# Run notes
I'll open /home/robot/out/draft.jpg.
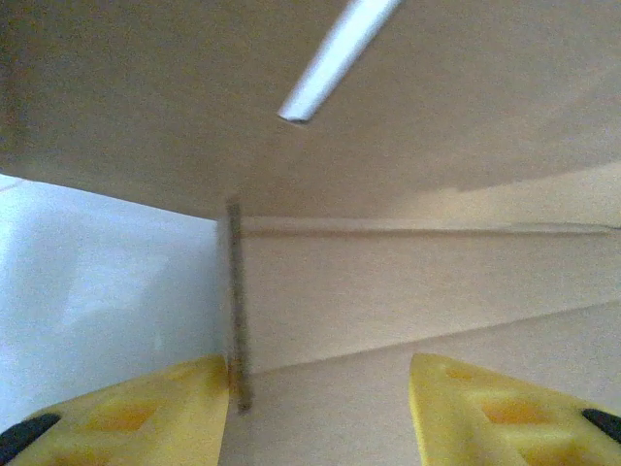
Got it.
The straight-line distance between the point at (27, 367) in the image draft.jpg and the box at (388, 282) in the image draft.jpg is thirteen centimetres.
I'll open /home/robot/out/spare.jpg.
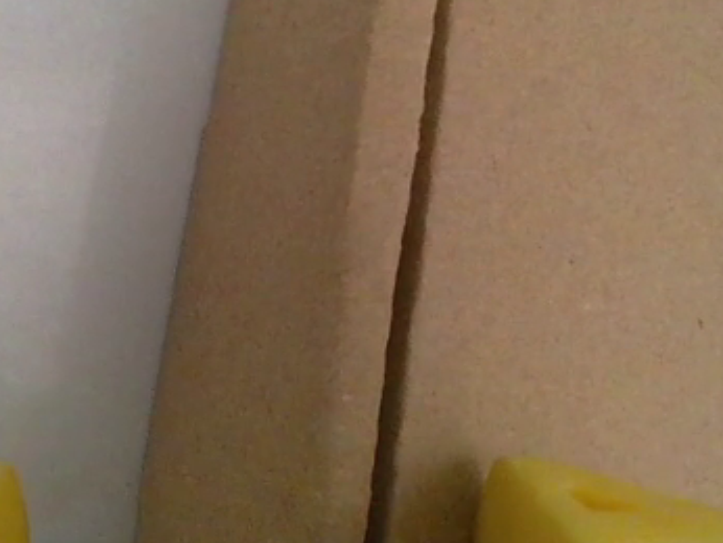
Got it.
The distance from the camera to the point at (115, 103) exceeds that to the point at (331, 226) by three centimetres.
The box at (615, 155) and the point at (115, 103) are seven centimetres apart.
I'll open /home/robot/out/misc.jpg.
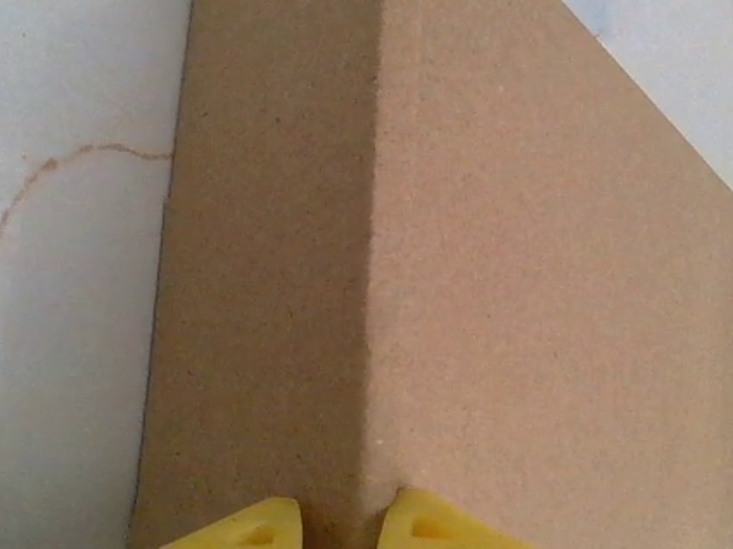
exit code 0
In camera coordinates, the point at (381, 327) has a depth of nine centimetres.
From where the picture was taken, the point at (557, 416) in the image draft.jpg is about six centimetres away.
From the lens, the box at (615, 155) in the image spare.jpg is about twelve centimetres away.
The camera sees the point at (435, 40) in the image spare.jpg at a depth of ten centimetres.
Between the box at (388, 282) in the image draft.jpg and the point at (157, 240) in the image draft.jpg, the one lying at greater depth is the box at (388, 282) in the image draft.jpg.
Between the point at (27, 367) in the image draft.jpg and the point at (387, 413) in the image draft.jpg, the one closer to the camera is the point at (27, 367) in the image draft.jpg.
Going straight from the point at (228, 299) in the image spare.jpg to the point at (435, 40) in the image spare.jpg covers four centimetres.
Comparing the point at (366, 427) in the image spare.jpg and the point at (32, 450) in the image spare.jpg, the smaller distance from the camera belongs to the point at (366, 427) in the image spare.jpg.
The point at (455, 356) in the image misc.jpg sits ten centimetres from the camera.
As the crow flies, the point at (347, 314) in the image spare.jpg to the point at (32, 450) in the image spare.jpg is six centimetres.
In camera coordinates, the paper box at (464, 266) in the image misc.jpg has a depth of eleven centimetres.
